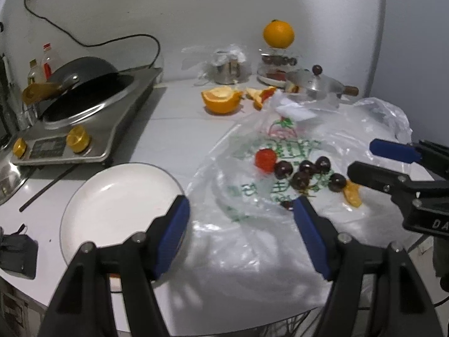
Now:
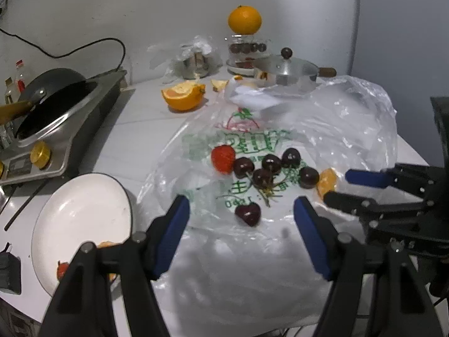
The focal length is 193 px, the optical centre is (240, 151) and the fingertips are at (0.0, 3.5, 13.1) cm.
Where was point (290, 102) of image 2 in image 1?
[324, 116]
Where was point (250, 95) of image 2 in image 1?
[292, 107]
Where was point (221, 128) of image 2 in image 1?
[263, 133]
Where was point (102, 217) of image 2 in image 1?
[146, 205]
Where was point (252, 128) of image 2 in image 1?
[290, 136]
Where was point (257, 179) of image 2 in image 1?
[296, 180]
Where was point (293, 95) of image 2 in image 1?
[327, 110]
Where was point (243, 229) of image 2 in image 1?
[286, 221]
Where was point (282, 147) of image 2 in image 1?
[314, 155]
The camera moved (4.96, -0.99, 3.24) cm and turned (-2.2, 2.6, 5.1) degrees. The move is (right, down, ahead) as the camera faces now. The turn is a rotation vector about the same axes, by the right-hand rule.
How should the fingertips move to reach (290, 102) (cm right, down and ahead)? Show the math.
In image 1: (324, 116)
Lens distortion: too large to triangulate
Depth: about 27.7 cm
Right of the camera: about 7.6 cm
Down from the camera: about -7.4 cm
Offset = (right, down, depth) - fingertips = (7.6, -7.4, 27.7) - (0.0, 3.5, 13.1) = (7.6, -10.9, 14.6) cm
Would closing now pinch that exact spot? no
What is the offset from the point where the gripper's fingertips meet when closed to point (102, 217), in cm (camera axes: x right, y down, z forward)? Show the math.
In image 1: (146, 205)
Lens distortion: too large to triangulate
Depth: about 19.2 cm
Right of the camera: about -17.9 cm
Down from the camera: about 8.6 cm
Offset = (right, down, depth) - fingertips = (-17.9, 8.6, 19.2) - (0.0, 3.5, 13.1) = (-17.9, 5.1, 6.1) cm
Would closing now pinch that exact spot? no
